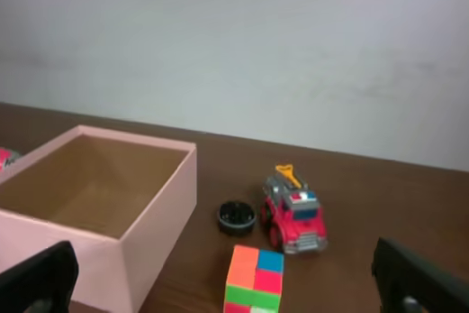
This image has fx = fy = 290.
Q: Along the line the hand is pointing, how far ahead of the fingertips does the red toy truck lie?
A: 21.4 cm
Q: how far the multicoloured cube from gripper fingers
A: 19.6 cm
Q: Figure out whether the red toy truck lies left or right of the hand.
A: right
